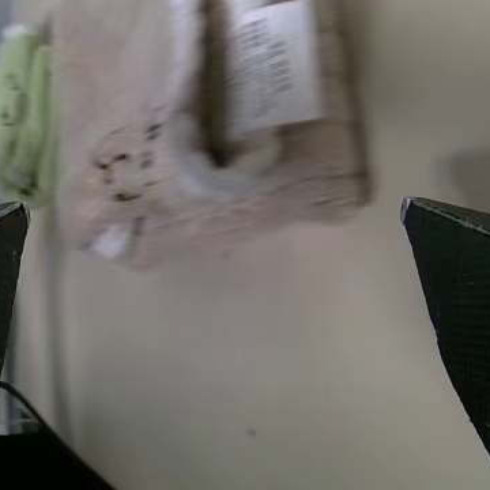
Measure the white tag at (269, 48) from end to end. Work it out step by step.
True size: about 2.7 cm
Endpoints: (266, 6), (275, 125)
Apparent size = sqrt((275 - 266)^2 + (125 - 6)^2) = 119 px
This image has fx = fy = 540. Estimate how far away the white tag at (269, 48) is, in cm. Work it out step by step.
Distance = focal length * true size / apparent size = 540 * 2.7 / 119 = 12.3 cm
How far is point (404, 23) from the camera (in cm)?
11.9
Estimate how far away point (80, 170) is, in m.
0.229
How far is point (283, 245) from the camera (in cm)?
16.1
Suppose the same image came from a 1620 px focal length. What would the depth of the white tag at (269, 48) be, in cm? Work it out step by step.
Distance = focal length * true size / apparent size = 1620 * 2.7 / 119 = 36.8 cm
